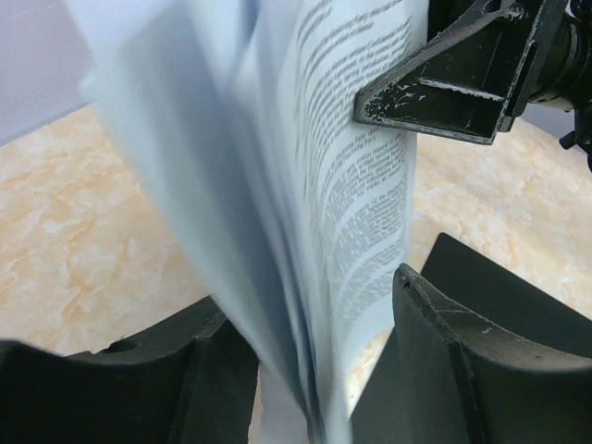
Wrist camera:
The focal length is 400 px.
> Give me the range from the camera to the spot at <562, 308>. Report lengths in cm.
Depth: 38.8 cm.
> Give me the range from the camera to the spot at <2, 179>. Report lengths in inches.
14.3 in from the camera.
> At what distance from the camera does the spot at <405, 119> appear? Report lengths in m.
Close to 0.199 m.
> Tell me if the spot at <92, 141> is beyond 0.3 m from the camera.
Yes
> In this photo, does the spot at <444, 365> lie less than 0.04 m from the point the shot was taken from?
No
